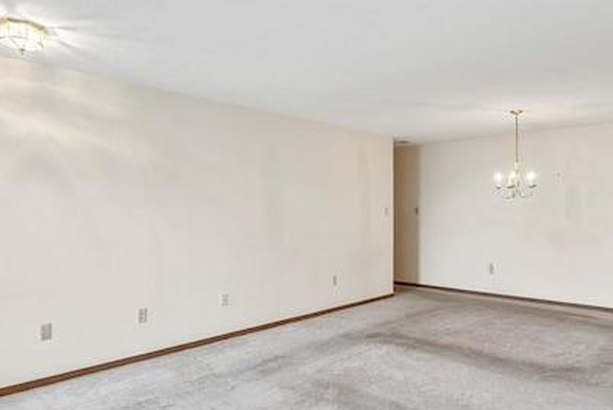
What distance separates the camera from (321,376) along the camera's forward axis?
3.60 metres

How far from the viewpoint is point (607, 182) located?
5.64 m

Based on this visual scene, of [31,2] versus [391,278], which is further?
[391,278]

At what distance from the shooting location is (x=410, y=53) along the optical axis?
3.25 metres

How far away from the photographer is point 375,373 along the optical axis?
11.9 ft

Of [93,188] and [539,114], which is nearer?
[93,188]

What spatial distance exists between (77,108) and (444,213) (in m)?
5.43

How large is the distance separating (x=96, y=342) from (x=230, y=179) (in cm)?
193

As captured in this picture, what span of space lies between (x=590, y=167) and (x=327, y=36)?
4539 millimetres

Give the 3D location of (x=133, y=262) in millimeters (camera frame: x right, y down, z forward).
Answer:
(-1491, 504, 4083)

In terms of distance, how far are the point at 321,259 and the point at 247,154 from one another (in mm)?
1667

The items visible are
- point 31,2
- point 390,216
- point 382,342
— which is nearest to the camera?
point 31,2

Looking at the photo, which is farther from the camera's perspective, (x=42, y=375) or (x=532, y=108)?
(x=532, y=108)

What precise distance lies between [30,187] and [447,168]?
5.70 metres

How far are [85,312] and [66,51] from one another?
6.52 ft

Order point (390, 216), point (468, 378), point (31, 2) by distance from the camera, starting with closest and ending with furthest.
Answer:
point (31, 2)
point (468, 378)
point (390, 216)

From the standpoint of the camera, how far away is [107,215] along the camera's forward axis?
12.9 feet

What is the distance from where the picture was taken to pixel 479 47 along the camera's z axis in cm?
309

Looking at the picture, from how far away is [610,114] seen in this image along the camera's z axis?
16.8 ft

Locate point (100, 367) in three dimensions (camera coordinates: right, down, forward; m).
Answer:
(-1.68, 1.34, 3.86)

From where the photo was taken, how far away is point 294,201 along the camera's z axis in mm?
5442

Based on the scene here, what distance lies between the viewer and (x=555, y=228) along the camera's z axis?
6.10 m

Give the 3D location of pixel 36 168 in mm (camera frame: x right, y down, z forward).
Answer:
(-2013, -266, 3584)
